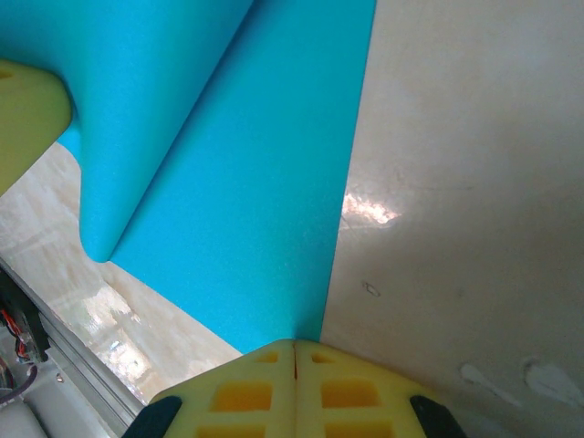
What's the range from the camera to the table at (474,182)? It's roughly 0.052 meters from the lens.
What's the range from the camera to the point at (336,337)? It's roughly 0.083 meters from the lens.
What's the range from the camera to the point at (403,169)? It's roughly 0.058 meters from the lens.
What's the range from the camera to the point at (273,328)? It's roughly 0.096 meters from the lens.
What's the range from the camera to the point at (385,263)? It's roughly 0.067 meters from the lens.
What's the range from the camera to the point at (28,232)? It's roughly 0.232 meters from the lens.
